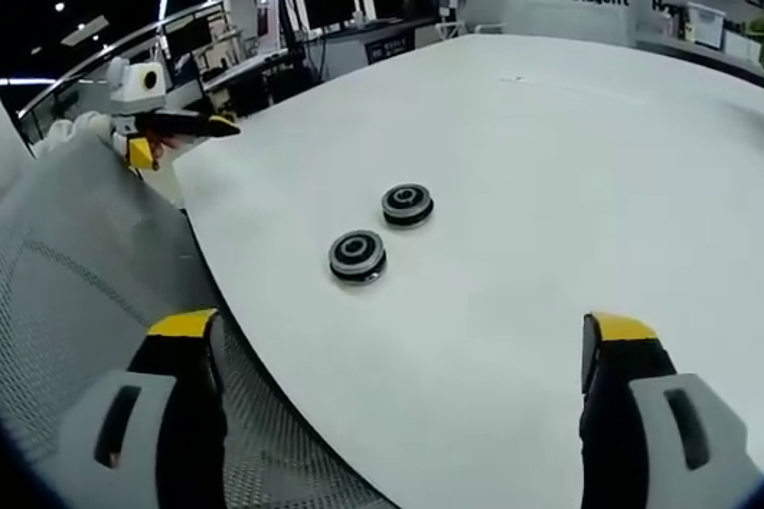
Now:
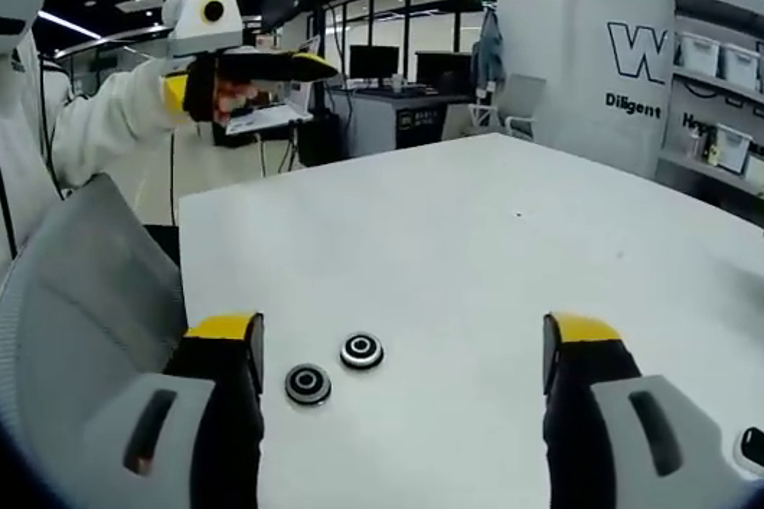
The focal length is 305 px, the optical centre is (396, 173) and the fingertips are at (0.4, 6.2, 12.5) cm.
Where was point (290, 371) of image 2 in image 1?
[334, 243]
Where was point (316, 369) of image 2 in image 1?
[364, 234]
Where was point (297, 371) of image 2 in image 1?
[342, 240]
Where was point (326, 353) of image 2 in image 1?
[365, 222]
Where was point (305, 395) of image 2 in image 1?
[354, 265]
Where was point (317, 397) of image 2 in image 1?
[369, 266]
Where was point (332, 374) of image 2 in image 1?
[381, 235]
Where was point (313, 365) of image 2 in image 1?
[359, 231]
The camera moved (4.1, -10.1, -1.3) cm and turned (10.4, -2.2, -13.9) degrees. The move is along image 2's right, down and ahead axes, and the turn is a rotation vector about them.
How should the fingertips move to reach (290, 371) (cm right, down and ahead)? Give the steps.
In image 1: (334, 243)
Lens distortion: too large to triangulate
Depth: about 22.6 cm
Right of the camera: about -9.8 cm
Down from the camera: about 18.2 cm
Offset = (right, down, depth) - fingertips = (-9.8, 18.2, 22.6) - (0.4, 6.2, 12.5) = (-10.2, 12.0, 10.1) cm
If I closed now, would that point be between the fingertips? no
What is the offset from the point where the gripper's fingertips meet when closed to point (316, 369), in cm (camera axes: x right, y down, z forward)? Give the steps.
In image 1: (364, 234)
Lens distortion: too large to triangulate
Depth: about 23.2 cm
Right of the camera: about -7.4 cm
Down from the camera: about 18.1 cm
Offset = (right, down, depth) - fingertips = (-7.4, 18.1, 23.2) - (0.4, 6.2, 12.5) = (-7.8, 11.9, 10.7) cm
If I closed now, would that point be between the fingertips? no
